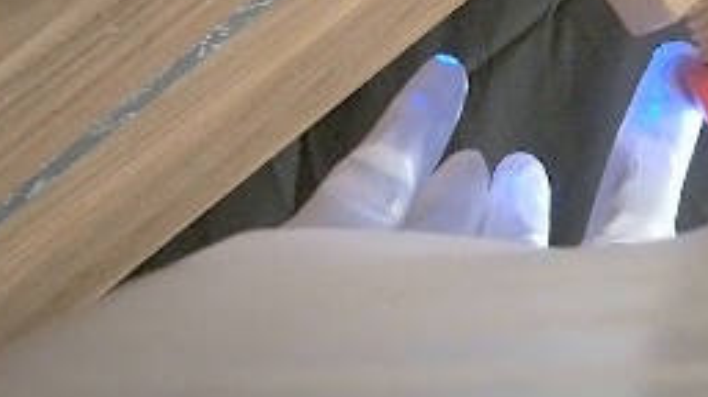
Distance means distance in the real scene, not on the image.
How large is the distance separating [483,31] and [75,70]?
356 mm

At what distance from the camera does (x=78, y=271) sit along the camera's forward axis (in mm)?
513

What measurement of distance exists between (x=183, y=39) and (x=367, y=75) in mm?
257

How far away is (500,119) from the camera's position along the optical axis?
553 mm

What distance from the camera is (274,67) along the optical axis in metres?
0.411

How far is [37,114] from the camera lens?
0.976 ft

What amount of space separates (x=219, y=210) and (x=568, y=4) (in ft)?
1.177

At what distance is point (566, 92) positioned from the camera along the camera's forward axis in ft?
1.772

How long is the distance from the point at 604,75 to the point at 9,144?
0.435m

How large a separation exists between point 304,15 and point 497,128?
0.241 metres

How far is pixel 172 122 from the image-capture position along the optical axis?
38.7 centimetres

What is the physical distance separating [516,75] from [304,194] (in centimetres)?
21.8

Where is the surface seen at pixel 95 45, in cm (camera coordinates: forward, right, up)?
(28.0, -9.3, 5.4)

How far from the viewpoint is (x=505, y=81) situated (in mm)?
550

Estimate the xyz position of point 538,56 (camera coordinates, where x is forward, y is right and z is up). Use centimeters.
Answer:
(54.4, 16.8, 12.2)

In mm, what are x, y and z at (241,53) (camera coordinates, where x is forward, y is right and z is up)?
(367, -55, 72)

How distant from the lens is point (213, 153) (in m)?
0.477

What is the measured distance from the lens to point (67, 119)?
1.038 feet
